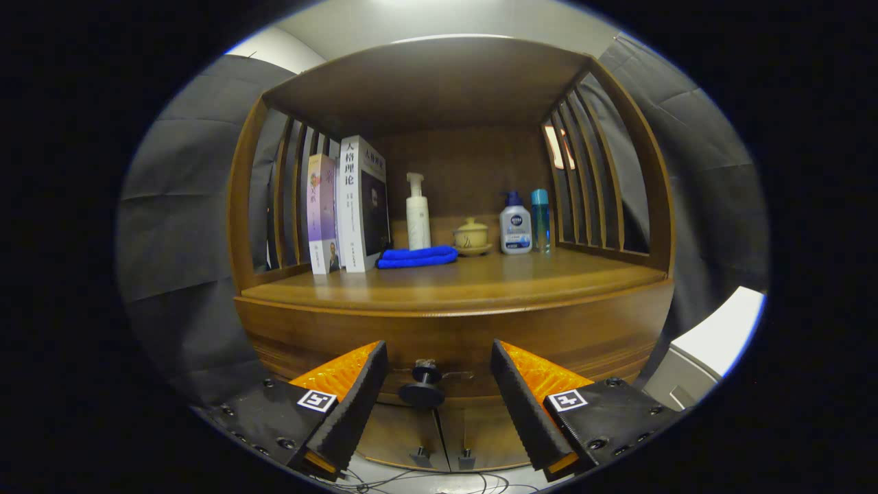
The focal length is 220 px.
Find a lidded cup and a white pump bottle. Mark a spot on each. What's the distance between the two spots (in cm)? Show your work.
Lidded cup: pixel (470, 235), depth: about 41.6 cm
White pump bottle: pixel (418, 213), depth: about 41.4 cm
Gap in the image plane: about 11.0 cm
Depth gap = 41.6 - 41.4 = 0.2 cm
Straight-line distance = sqrt(gap in the image plane^2 + depth gap^2) = sqrt(11.0^2 + 0.2^2) = 11.0 cm
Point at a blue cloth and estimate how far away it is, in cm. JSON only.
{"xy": [417, 257], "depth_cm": 36.5}
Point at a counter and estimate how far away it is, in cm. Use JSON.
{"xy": [549, 274], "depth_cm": 23.7}
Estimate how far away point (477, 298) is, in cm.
18.3
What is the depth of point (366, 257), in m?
0.35
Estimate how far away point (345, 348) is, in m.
0.19
